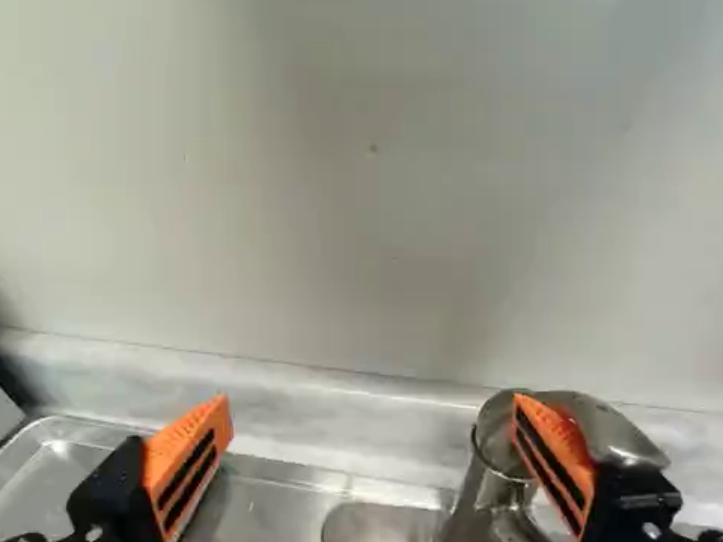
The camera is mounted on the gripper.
Estimate depth: the faucet seen at (x=481, y=509).
Answer: 0.206m
For this image, is pixel (x=70, y=360) less than 0.8m away from the camera? Yes or no?
Answer: yes
Checking: how far is pixel (x=467, y=431) from my camera right now?
Answer: 0.310m
For the log: distance between pixel (x=303, y=76) and the faucet seen at (x=481, y=509)?
Answer: 0.285m
distance camera pixel (x=303, y=76)
Answer: 0.224m
Order pixel (x=80, y=446) and pixel (x=366, y=143) by distance to the camera: which is closest?
Answer: pixel (x=366, y=143)
